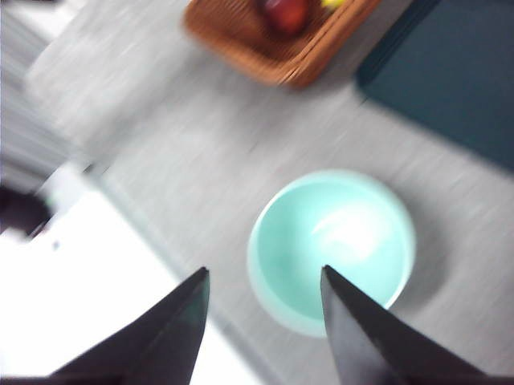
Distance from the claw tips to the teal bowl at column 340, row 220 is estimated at 217 mm.
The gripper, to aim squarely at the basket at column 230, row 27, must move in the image up.
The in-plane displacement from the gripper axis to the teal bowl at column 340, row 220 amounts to 69 mm to the right and 71 mm down.
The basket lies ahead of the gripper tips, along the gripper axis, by 389 mm.
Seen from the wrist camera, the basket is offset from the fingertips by 40 mm to the left.
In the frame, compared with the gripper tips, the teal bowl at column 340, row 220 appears higher.
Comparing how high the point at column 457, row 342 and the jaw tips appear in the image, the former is lower.
